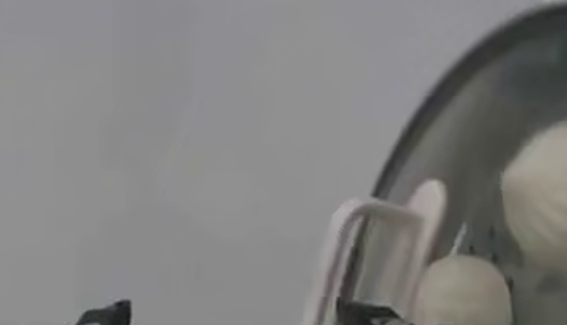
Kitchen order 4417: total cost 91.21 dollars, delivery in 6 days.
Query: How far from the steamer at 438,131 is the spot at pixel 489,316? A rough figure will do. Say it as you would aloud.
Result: twelve centimetres
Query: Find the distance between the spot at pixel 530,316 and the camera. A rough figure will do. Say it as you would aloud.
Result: thirty-three centimetres
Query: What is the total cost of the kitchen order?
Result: The total cost is 91.21 dollars.
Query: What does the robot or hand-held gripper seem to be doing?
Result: Possibly handling pale, rounded items
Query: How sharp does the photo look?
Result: Soft and rather blurry
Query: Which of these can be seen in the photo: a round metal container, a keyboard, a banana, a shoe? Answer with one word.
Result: Container
